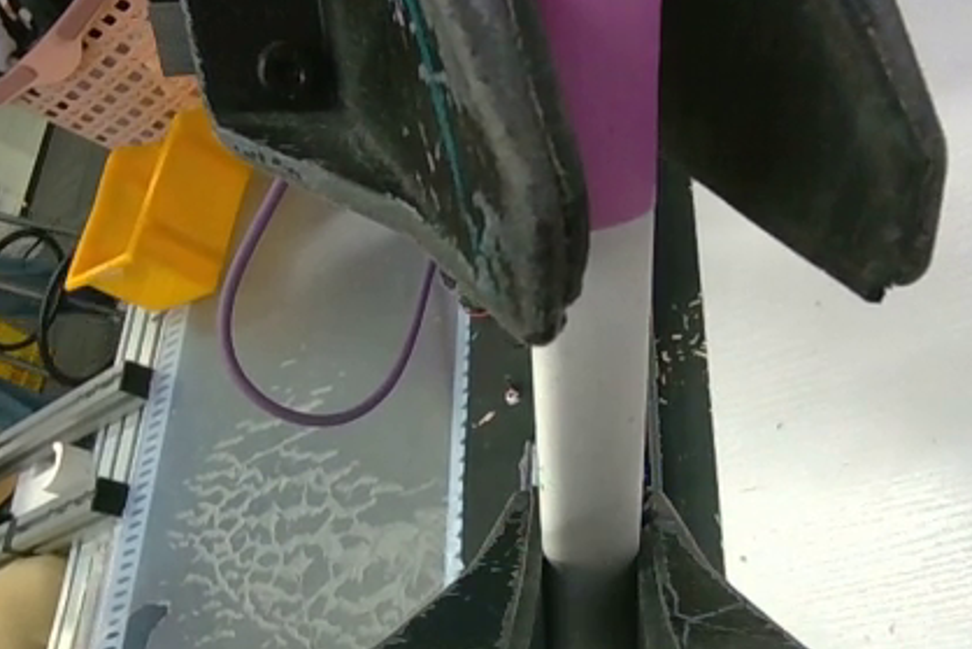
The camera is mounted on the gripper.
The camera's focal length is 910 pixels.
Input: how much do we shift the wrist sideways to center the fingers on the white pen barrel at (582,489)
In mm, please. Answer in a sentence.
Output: In the left-right direction, the white pen barrel at (582,489) is displaced from the claw by 1 mm left.
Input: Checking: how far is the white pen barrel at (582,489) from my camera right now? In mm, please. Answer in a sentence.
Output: The range from the camera to the white pen barrel at (582,489) is 102 mm.
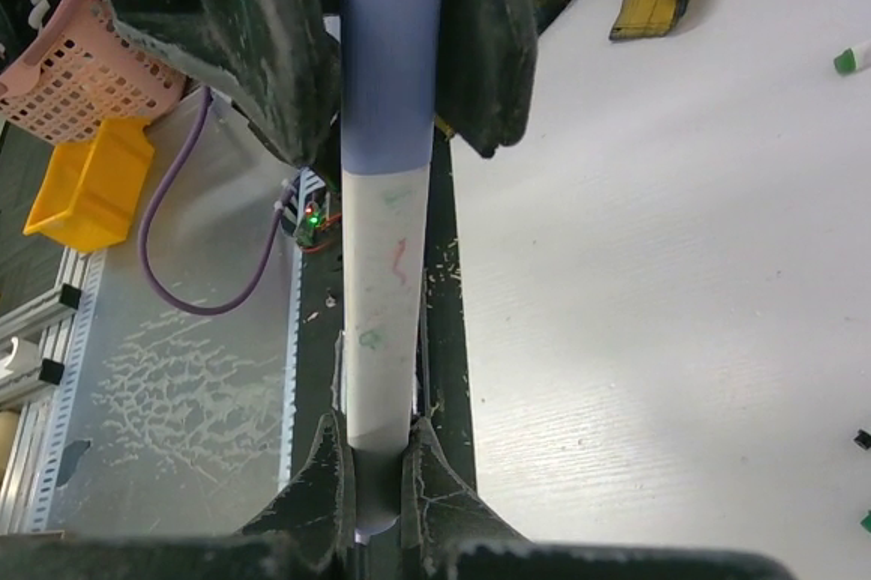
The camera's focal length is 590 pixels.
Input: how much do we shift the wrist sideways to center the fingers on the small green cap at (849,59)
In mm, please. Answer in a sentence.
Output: In the left-right direction, the small green cap at (849,59) is displaced from the claw by 264 mm right.
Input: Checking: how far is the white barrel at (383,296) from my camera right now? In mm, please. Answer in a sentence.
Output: The range from the camera to the white barrel at (383,296) is 96 mm.
